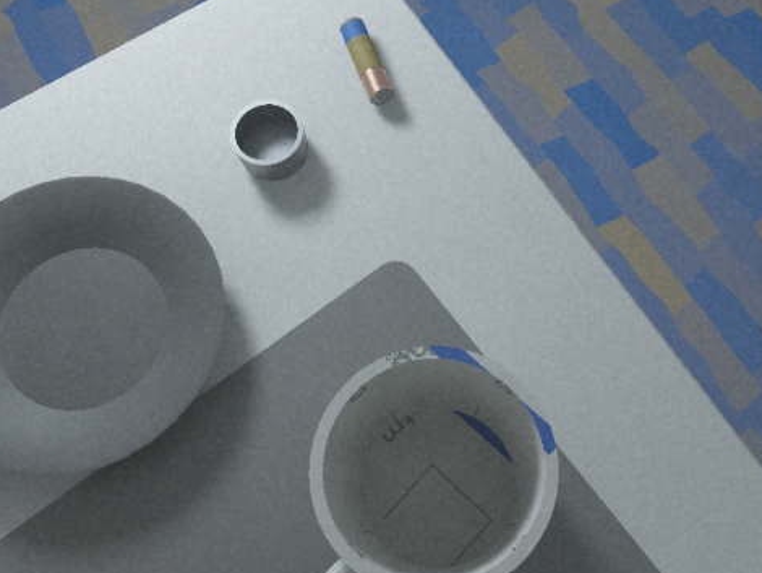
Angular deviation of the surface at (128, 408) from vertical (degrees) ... 63
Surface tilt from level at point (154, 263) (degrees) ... 27
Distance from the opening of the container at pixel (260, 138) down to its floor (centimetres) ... 1.5
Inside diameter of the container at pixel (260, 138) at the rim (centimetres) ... 3.3
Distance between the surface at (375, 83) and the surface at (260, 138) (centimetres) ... 6.9
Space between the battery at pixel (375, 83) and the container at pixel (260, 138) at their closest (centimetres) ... 3.9
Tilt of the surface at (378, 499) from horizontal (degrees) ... 0
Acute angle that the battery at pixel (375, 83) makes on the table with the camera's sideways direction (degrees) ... 70
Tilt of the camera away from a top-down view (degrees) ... 20
